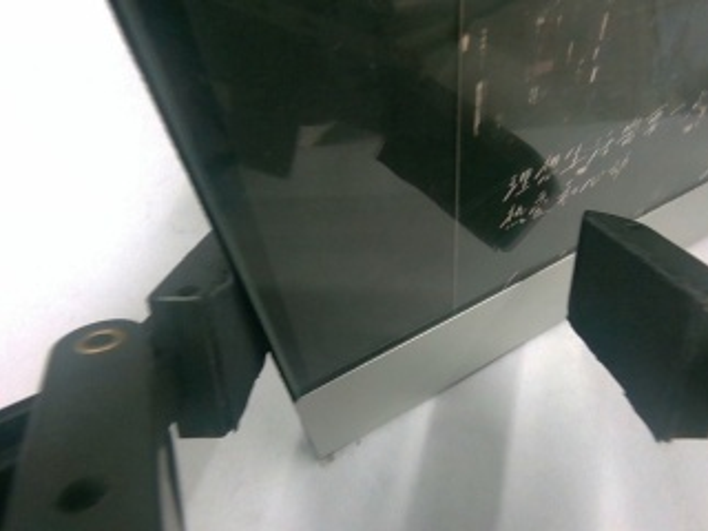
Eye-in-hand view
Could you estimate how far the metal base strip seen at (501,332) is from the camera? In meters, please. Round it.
~0.11 meters
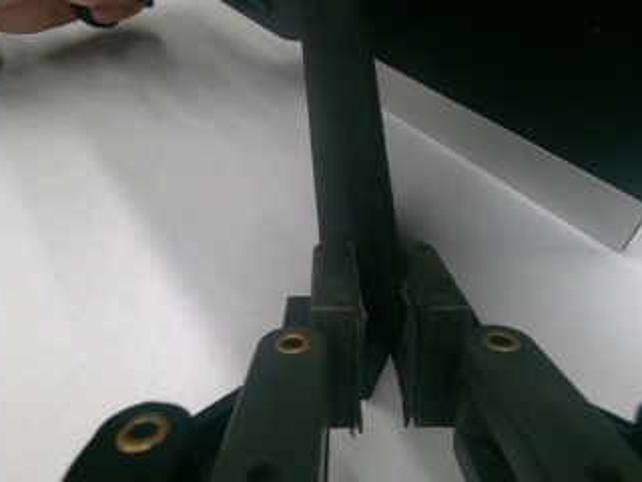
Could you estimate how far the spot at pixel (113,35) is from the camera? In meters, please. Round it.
~0.26 meters
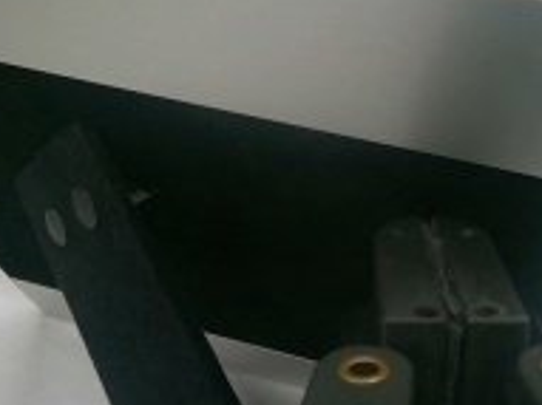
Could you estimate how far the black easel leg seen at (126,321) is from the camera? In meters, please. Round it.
~0.10 meters
